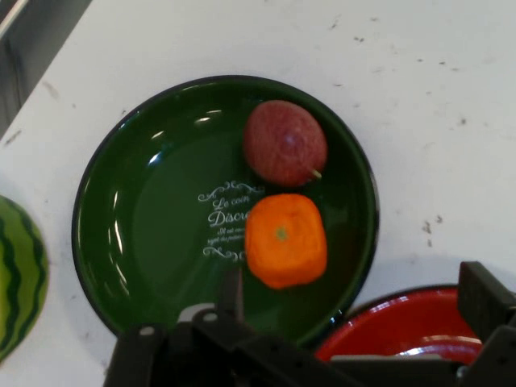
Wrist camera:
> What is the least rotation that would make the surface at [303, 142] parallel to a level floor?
~27 deg
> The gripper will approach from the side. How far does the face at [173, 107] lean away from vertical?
~26 deg
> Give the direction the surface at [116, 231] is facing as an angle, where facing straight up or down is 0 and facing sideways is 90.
~29 deg
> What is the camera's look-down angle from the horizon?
~68 deg
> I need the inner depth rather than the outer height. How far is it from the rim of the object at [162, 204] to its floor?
~0.03 m
